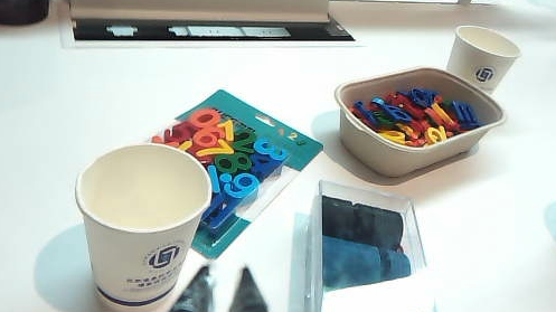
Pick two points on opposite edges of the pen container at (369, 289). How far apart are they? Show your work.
Real size ≈ 7.9 cm
Edges: (307, 266), (425, 266)
Size in pixels = 425 - 307 = 118 px
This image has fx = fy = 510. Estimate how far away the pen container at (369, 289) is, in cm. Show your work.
Distance from the camera = focal length * real size / size in pixels = 510 * 7.9 / 118 = 34.1 cm
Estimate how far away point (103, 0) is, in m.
0.647
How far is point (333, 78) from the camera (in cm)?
61.8
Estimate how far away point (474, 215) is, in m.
0.457
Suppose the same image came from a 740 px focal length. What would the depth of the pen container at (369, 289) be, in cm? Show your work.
Distance from the camera = focal length * real size / size in pixels = 740 * 7.9 / 118 = 49.5 cm
